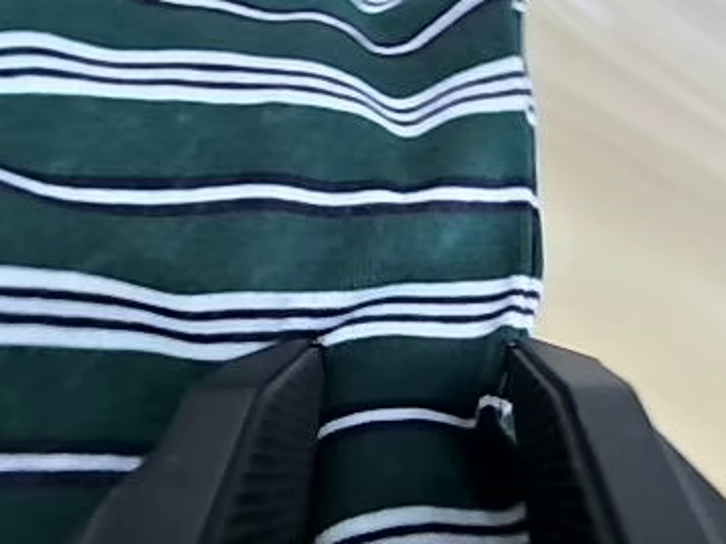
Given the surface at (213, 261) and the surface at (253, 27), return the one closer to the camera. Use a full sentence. For the surface at (213, 261) versus the surface at (253, 27), closer to the camera is the surface at (213, 261).
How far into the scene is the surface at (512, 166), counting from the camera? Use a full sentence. In camera coordinates, the surface at (512, 166) has a depth of 0.116 meters.
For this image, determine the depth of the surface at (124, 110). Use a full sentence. In camera coordinates, the surface at (124, 110) has a depth of 0.110 meters.
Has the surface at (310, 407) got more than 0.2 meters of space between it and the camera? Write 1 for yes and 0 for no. 0
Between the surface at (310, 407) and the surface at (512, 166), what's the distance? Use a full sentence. Measured point to point, the surface at (310, 407) and the surface at (512, 166) are 0.061 meters apart.
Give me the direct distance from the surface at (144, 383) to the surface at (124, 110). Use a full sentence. The surface at (124, 110) lies at a distance from the surface at (144, 383) of about 0.049 meters.
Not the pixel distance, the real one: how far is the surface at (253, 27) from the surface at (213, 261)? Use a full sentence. A straight line from the surface at (253, 27) to the surface at (213, 261) would be 0.058 meters long.
